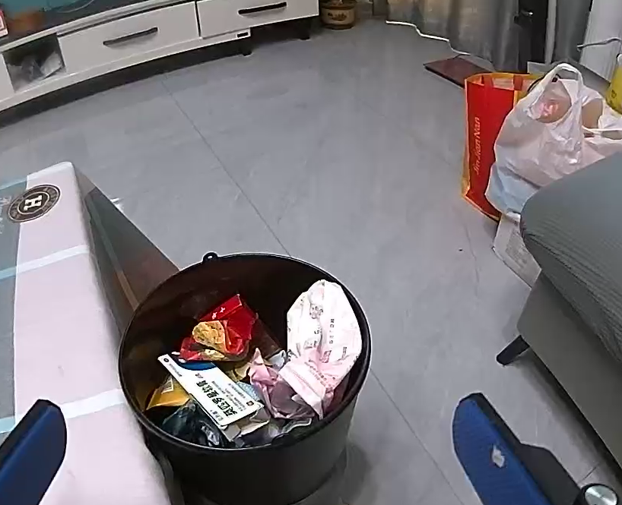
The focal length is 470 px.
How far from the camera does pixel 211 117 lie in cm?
159.8

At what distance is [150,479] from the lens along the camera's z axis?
1.030ft

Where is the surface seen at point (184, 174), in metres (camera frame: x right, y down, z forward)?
(-0.371, -0.234, 1.340)

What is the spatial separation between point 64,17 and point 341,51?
125.5cm

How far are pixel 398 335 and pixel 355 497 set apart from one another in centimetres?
34.4

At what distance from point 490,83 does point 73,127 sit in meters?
1.47

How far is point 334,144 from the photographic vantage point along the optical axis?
144.8 centimetres

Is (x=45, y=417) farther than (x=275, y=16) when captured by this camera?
No

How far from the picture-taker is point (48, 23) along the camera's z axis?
5.011ft

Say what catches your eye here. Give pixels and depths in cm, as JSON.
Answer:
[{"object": "black round bin", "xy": [263, 467], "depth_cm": 34.3}, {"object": "white printed box", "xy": [210, 391], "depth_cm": 39.2}, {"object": "crumpled pink-white bag", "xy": [324, 338], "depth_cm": 40.5}]

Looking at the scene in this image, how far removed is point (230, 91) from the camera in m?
1.74

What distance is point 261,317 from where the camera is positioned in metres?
0.52

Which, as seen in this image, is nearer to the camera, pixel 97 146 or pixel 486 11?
pixel 97 146

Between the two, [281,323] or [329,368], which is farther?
[281,323]

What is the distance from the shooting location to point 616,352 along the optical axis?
0.51m

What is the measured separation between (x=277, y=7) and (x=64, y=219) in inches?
70.95

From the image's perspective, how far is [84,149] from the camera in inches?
58.08

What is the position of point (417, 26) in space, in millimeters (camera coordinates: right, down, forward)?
(613, -1246, 2344)
